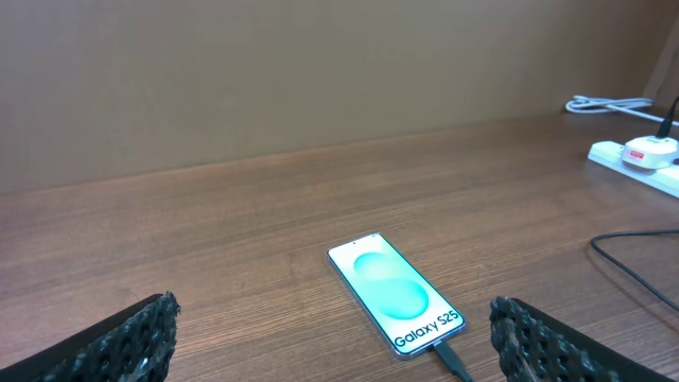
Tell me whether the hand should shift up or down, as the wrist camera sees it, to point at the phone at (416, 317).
Down
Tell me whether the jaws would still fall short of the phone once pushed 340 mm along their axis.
No
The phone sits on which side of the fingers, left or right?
Right
